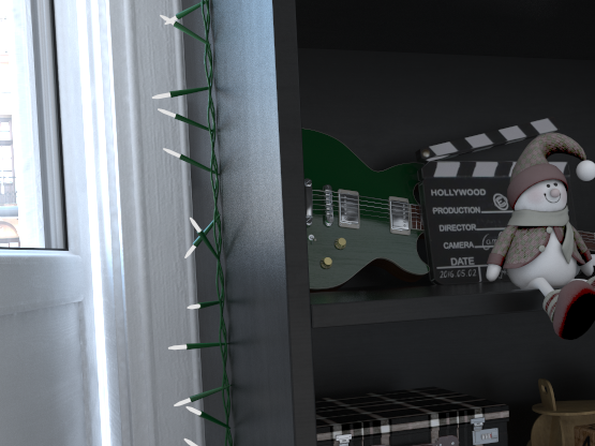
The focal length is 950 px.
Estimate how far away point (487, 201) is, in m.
1.103
